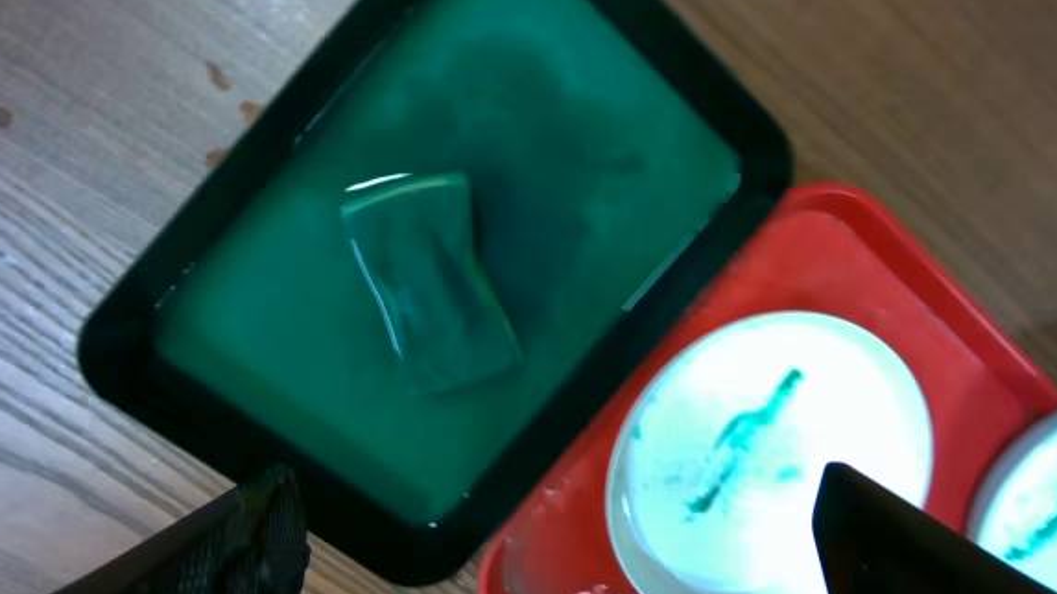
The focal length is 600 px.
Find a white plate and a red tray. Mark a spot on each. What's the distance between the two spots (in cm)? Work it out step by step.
White plate: pixel (718, 559), depth ≈ 34.1 cm
Red tray: pixel (832, 262), depth ≈ 32.4 cm
Difference in the image plane ≈ 17.9 cm
Depth difference = 34.1 - 32.4 = 1.7 cm
Distance = √(difference in the image plane² + depth difference²) = √(17.9² + 1.7²) = 18.0 cm
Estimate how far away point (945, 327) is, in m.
0.34
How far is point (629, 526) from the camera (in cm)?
32.6
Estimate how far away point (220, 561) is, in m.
0.07
